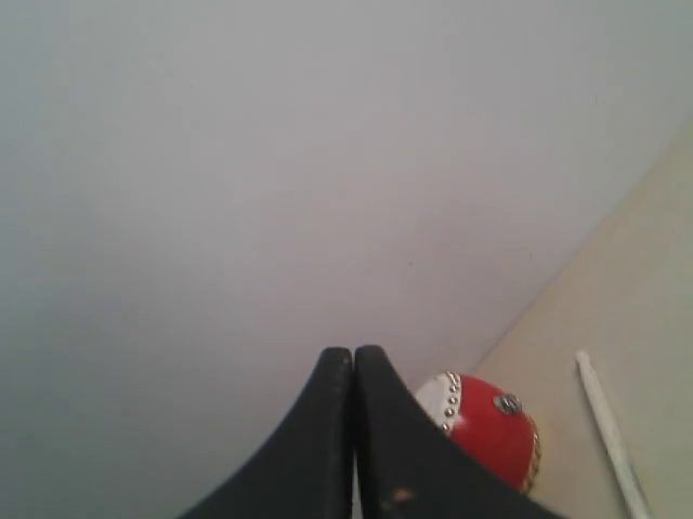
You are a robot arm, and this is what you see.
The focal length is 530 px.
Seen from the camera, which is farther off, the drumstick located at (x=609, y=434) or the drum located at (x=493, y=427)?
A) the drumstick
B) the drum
B
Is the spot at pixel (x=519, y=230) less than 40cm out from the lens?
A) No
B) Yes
A
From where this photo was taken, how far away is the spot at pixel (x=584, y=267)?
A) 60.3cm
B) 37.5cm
A
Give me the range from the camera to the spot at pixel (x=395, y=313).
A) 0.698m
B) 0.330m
A
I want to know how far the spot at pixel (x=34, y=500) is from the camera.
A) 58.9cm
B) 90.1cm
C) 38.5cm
B
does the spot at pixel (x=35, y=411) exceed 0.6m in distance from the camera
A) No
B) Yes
B
